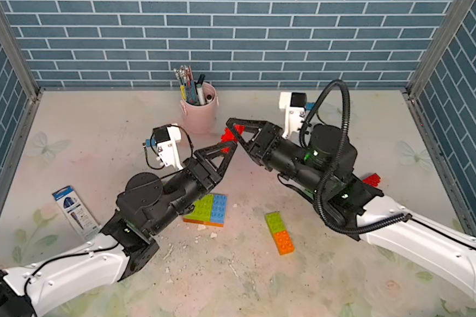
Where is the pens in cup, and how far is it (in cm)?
(190, 90), 103.6 cm
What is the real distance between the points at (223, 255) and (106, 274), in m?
0.387
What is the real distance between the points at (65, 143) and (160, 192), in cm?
60.9
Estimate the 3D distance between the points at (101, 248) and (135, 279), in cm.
33.2
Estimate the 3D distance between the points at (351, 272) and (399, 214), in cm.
39.0
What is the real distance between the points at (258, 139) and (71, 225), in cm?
51.9
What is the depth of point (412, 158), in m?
1.090
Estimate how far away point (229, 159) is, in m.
0.729
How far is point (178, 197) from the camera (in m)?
0.665
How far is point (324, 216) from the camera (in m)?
0.608
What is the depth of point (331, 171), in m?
0.577
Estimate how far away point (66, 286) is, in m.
0.505
